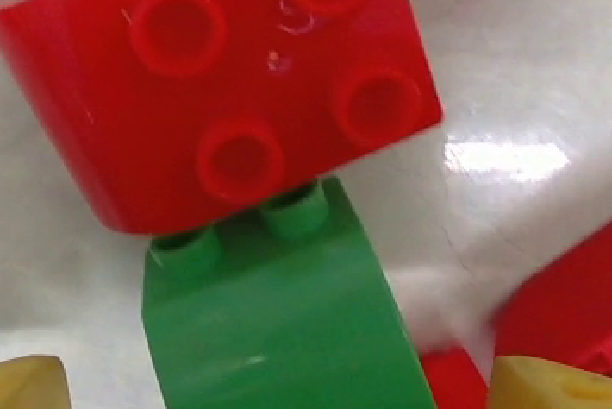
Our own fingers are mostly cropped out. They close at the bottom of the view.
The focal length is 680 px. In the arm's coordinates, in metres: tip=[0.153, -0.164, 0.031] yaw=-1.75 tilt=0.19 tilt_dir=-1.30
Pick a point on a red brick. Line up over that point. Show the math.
Red brick: at (223, 50)
Going straight down, the gripper lands at: (278, 395)
Offset right in the image ≈ -0.006 m
Offset up in the image ≈ 0.050 m
Image right, in the arm's axes = (cos(yaw), sin(yaw)) = (cos(-1.75), sin(-1.75)) = (-0.178, -0.984)
Image up, in the arm's axes = (-sin(yaw), cos(yaw)) = (0.984, -0.178)
Move = offset right · image right + offset up · image up = -0.006 · (-0.178, -0.984) + 0.050 · (0.984, -0.178) = (0.050, -0.003) m
Goal = tip + move = (0.153, -0.164) + (0.050, -0.003) = (0.203, -0.167) m
Length of the move = √(0.050² + (-0.003)²) = 0.050 m
Lined up before the move (within 0.02 m)? 0.050 ≥ 0.02, so no
